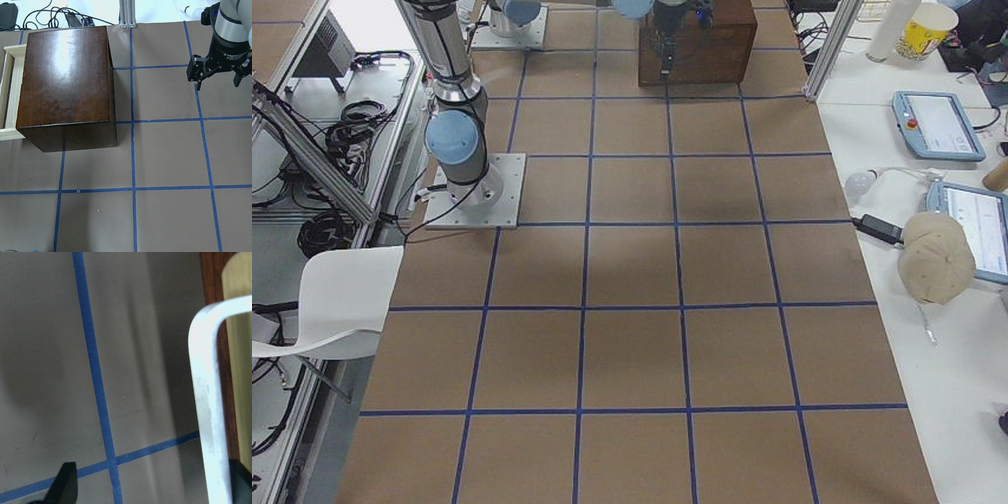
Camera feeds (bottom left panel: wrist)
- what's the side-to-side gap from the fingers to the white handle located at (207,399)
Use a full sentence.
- The left-right offset of the white handle located at (207,399) with respect to the end effector is 28 mm to the right.
